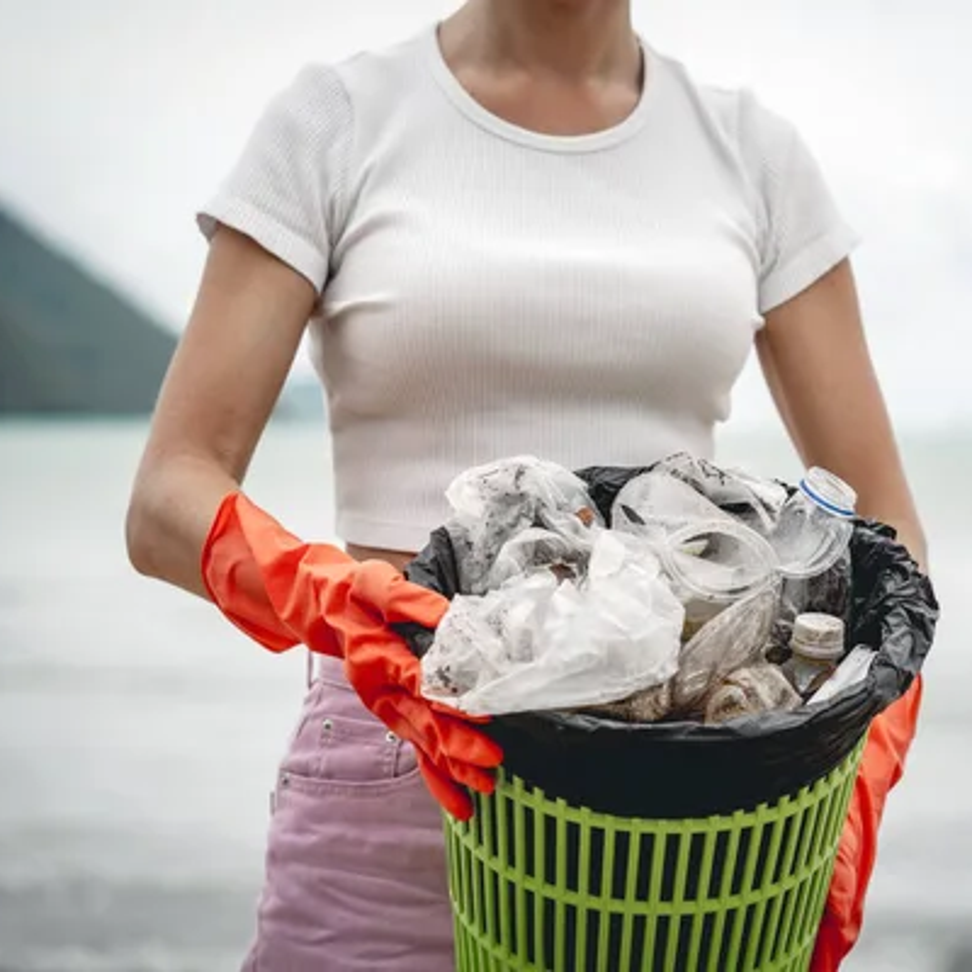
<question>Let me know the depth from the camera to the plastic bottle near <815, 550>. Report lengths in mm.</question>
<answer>That's 1090 millimeters.</answer>
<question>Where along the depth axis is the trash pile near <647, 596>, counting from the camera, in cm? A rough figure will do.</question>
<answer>The depth is 96 centimeters.</answer>
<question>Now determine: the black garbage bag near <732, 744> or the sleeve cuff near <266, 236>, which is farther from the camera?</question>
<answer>The sleeve cuff, it's more distant.</answer>
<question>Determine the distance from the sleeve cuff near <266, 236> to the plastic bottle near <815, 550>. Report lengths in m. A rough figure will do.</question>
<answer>My estimate is 0.47 meters.</answer>
